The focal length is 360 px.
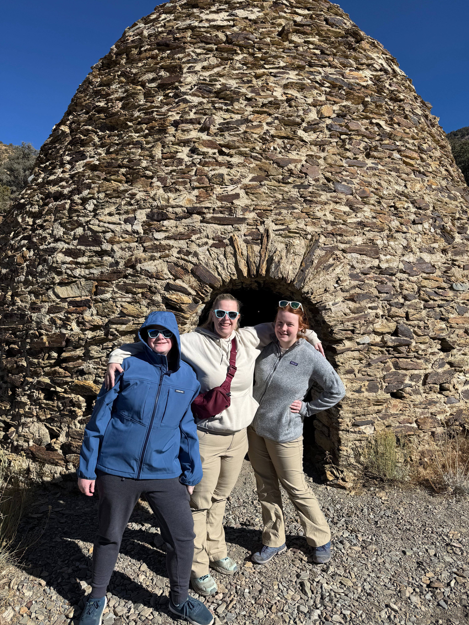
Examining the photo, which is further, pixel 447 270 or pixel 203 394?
pixel 447 270

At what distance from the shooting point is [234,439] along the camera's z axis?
2416 millimetres

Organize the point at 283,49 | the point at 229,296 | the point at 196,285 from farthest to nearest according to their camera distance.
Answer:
the point at 283,49 > the point at 196,285 > the point at 229,296

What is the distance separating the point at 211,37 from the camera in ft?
13.6

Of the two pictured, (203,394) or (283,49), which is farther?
(283,49)

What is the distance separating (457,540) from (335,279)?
2.50 m

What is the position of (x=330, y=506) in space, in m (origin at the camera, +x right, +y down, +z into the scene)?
(0.92, 1.87, 3.49)

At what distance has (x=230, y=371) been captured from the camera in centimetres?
233

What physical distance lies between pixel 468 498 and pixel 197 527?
9.31 feet

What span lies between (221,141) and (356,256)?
1903 mm

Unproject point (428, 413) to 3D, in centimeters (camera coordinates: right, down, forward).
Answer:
(219, 113, 408)

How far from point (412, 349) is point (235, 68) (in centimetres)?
372

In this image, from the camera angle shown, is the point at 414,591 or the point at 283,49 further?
the point at 283,49

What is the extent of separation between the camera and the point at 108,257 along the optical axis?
146 inches

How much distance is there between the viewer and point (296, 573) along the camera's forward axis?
8.68 ft

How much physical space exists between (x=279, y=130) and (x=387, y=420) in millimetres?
3380

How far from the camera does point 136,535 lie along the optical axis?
3.04 metres

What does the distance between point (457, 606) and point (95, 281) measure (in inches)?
154

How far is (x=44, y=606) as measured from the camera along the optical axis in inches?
92.2

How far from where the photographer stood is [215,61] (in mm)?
4107

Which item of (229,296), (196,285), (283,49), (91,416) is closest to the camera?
(91,416)

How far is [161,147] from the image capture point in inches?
153

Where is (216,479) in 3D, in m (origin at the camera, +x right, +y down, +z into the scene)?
(-0.12, 1.10, 2.39)
